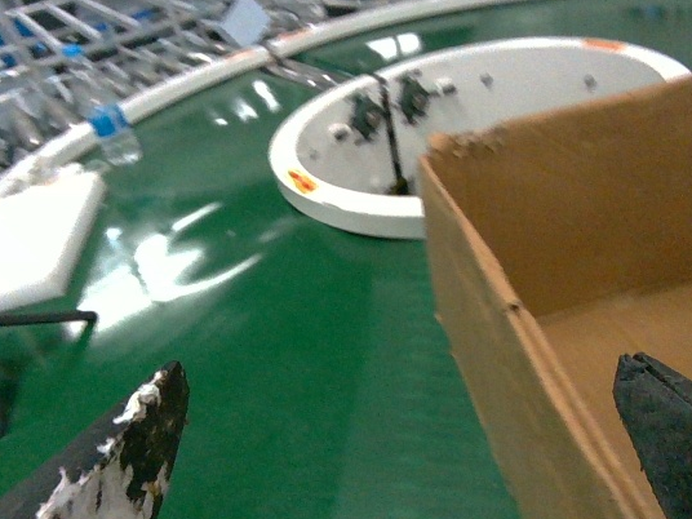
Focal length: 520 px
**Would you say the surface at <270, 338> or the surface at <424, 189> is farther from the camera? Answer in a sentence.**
Between the surface at <270, 338> and the surface at <424, 189>, the object deeper in the scene is the surface at <270, 338>.

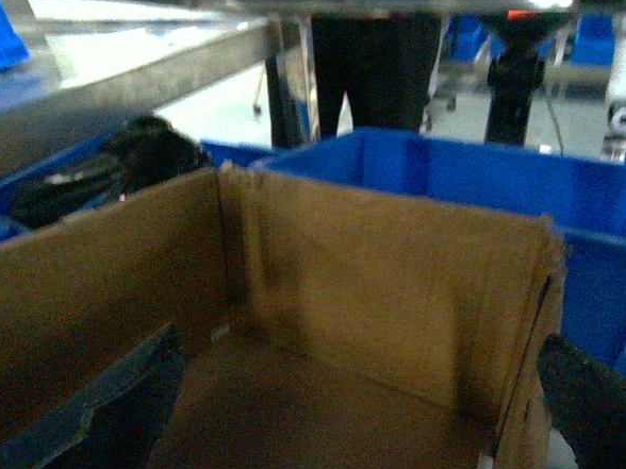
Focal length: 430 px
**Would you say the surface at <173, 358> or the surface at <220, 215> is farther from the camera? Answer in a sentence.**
Between the surface at <173, 358> and the surface at <220, 215>, the object deeper in the scene is the surface at <220, 215>.

